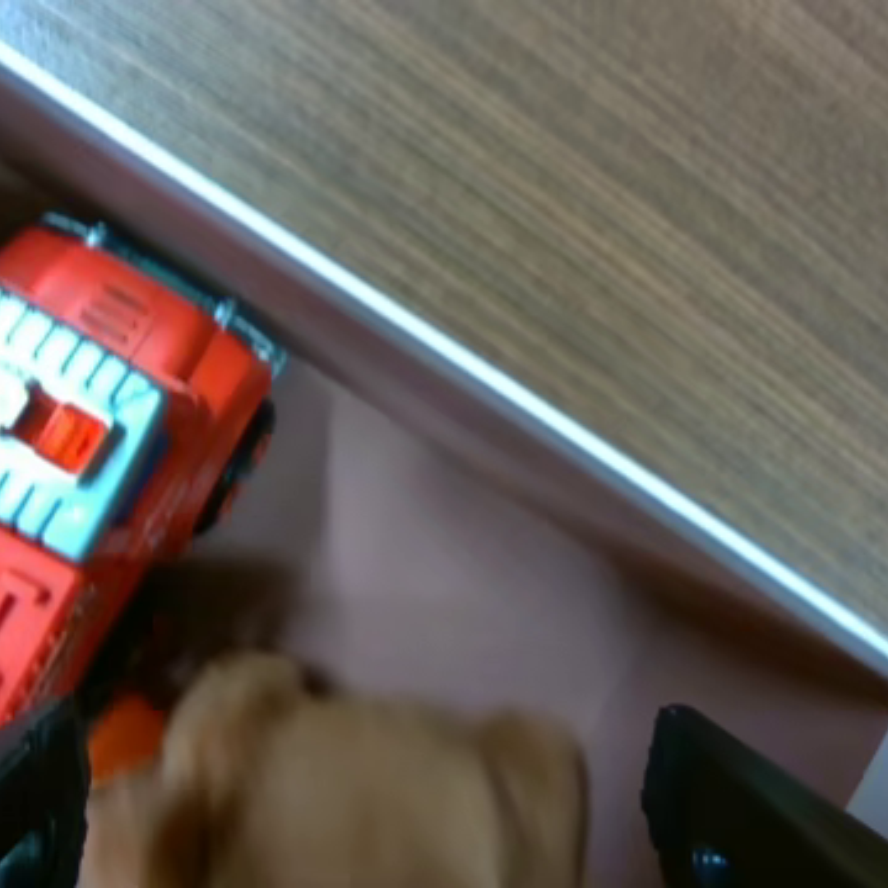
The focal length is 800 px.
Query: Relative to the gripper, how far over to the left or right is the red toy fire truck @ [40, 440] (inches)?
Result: 1.9 inches to the left.
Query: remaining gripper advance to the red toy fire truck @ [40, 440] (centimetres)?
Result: 2.8 centimetres.
